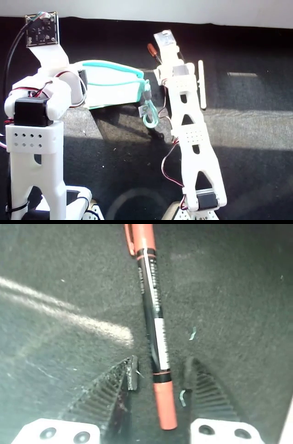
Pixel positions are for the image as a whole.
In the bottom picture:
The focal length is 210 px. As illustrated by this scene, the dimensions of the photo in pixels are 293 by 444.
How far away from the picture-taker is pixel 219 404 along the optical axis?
0.302 ft

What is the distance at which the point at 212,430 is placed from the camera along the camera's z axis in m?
0.076

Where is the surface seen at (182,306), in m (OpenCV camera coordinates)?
(0.019, -0.018, 0.136)

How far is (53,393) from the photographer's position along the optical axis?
0.126m

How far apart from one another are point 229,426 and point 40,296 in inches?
4.87

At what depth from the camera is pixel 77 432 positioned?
0.242 feet

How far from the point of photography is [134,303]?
0.430 ft

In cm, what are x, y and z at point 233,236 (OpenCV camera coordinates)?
(5.6, -6.8, 14.4)

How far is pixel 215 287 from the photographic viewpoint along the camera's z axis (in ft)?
0.461

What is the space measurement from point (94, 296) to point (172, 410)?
87mm

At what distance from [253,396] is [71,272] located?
143mm

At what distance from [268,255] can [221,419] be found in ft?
0.399

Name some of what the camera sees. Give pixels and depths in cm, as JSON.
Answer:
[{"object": "black pen", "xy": [153, 320], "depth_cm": 12.7}]

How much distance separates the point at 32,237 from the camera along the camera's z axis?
0.422ft

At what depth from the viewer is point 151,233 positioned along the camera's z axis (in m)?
0.128
